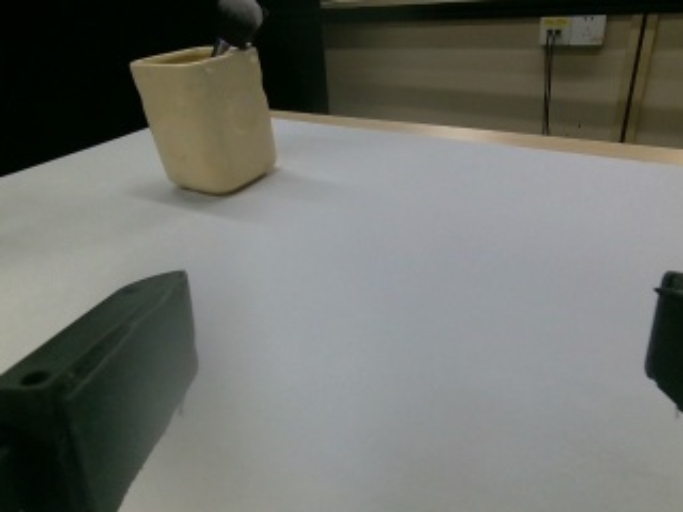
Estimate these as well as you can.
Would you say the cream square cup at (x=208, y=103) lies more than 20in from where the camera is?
no
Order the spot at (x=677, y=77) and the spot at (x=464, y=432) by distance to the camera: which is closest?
the spot at (x=464, y=432)
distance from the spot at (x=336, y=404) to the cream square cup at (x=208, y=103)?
approx. 10.4in
